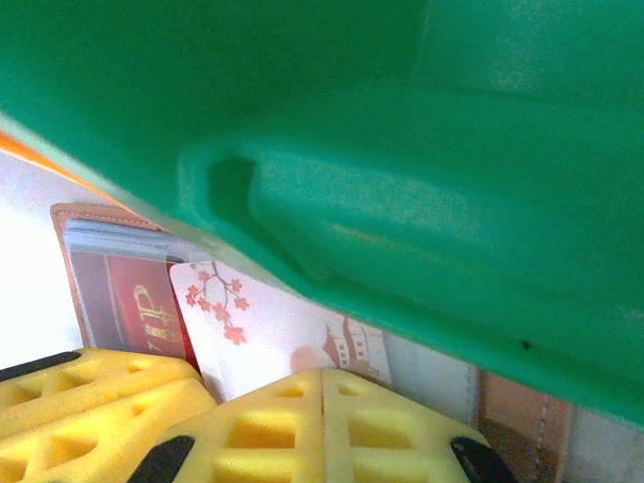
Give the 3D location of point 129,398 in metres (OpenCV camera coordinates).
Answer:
(-0.045, 0.037, 0.097)

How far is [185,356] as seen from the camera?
118 millimetres

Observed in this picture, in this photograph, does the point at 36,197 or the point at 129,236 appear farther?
the point at 36,197

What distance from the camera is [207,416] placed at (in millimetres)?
70

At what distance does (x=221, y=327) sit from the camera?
0.104 meters

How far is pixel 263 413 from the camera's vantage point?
0.072 m

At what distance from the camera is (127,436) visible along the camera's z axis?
0.281 ft

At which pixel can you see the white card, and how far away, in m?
[266, 327], 0.097 m

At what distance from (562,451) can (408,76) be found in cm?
6.8

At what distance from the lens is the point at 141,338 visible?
128mm

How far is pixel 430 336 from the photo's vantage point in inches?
1.64

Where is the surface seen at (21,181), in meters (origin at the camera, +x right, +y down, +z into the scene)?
(-0.121, -0.024, 0.166)

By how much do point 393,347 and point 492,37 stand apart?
0.056m

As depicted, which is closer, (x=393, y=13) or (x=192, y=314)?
(x=393, y=13)

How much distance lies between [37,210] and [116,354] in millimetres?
86

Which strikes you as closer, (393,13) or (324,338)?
(393,13)

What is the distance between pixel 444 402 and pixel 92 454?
0.231 feet

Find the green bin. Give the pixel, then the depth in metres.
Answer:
[405,146], 0.033 metres

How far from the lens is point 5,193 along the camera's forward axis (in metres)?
0.178
